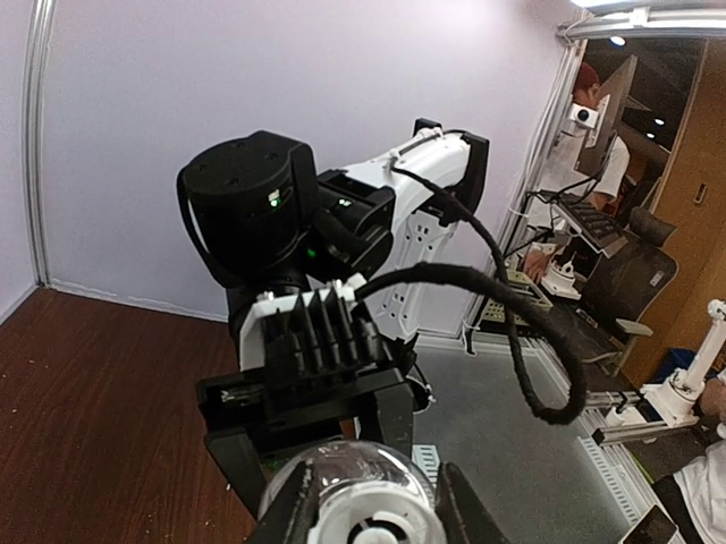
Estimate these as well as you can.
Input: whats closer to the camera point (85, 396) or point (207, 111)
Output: Point (85, 396)
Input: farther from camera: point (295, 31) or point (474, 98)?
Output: Point (474, 98)
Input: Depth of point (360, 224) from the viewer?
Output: 0.259 m
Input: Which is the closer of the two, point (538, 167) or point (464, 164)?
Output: Point (464, 164)
